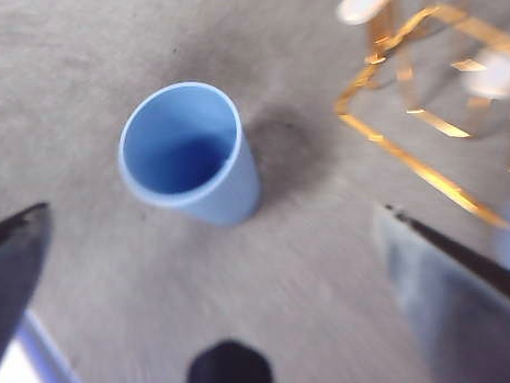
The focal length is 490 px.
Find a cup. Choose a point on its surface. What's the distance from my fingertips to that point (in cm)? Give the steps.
Where the fingertips would meet: pixel (223, 215), depth ≈ 13.4 cm
Cup: pixel (184, 154), depth ≈ 37.9 cm
Forward = object depth − fingertip depth = 37.9 − 13.4 = 24.5 cm
Right of the fingertips ≈ -3.0 cm
Down from the fingertips ≈ 0.0 cm
Straight-line distance = √(forward² + right² + down²) = √(24.5² + (-3.0)² + 0.0²) = 24.7 cm
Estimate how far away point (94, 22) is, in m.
0.509
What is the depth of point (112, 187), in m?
0.423
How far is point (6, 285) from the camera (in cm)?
10.6
